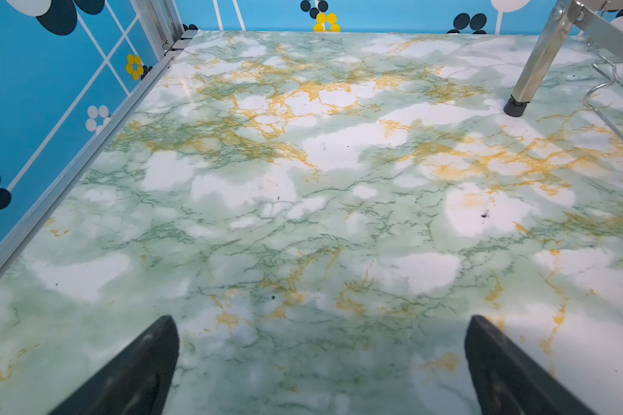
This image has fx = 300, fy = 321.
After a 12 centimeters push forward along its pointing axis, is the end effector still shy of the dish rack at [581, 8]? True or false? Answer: True
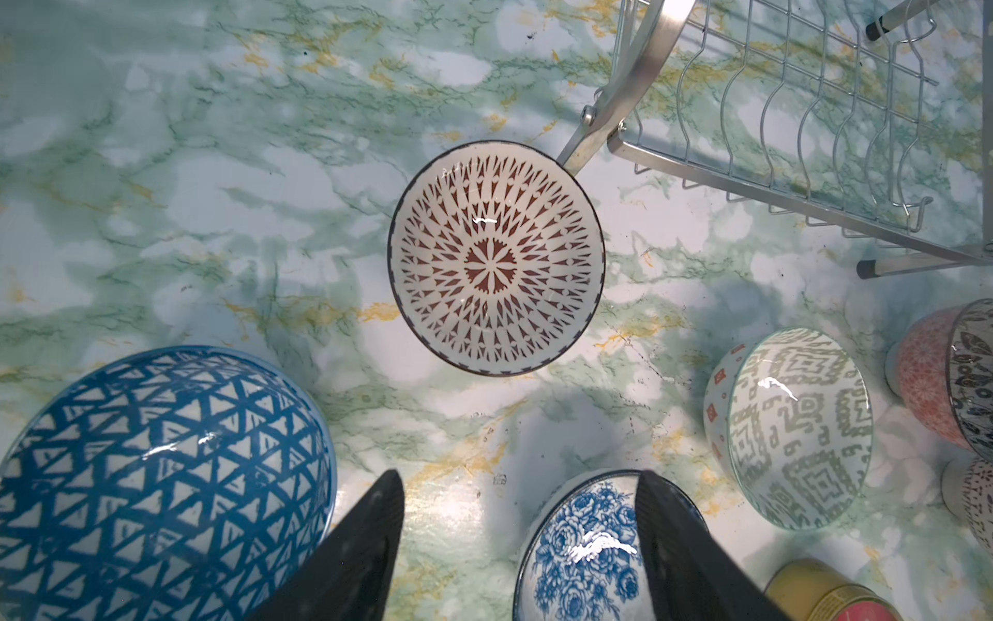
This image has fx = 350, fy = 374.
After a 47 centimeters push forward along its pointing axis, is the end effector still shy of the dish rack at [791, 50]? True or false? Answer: False
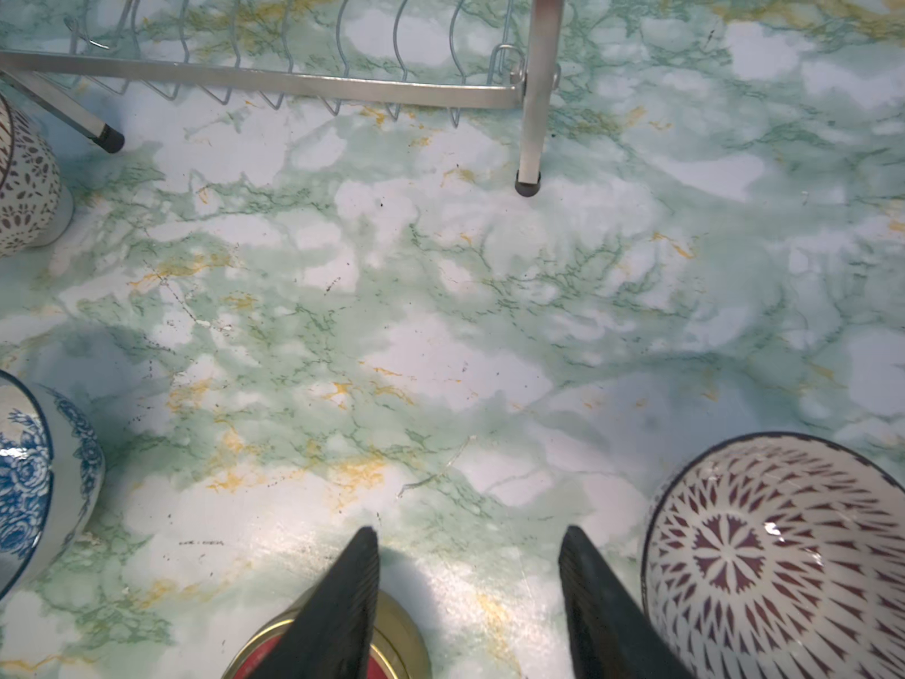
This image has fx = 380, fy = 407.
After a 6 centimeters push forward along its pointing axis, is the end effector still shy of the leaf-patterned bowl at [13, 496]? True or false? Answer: True
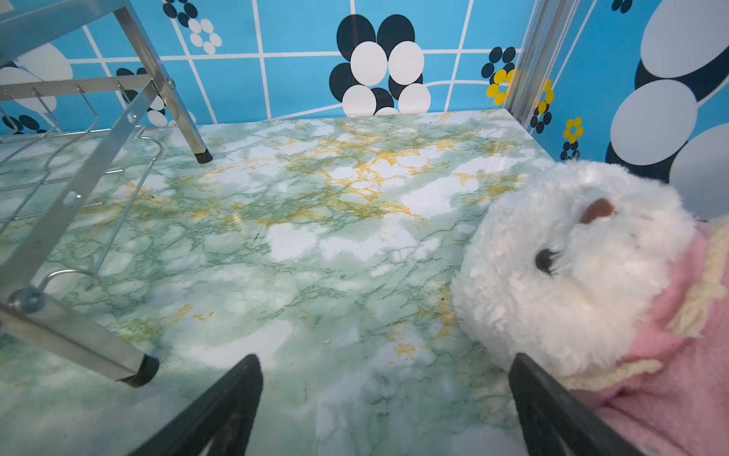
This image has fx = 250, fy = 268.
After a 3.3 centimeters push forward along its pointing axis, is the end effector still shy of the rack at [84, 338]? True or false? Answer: False
